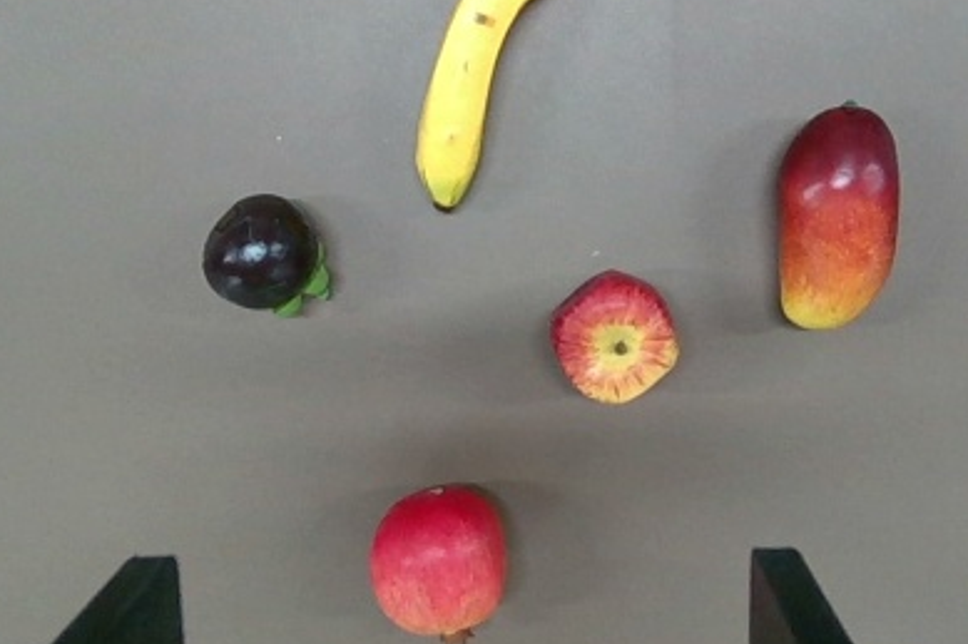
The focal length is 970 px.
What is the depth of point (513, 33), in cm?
54.4
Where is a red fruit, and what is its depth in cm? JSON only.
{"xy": [439, 553], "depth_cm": 50.9}
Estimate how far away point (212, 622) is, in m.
0.582
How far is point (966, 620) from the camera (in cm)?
57.2
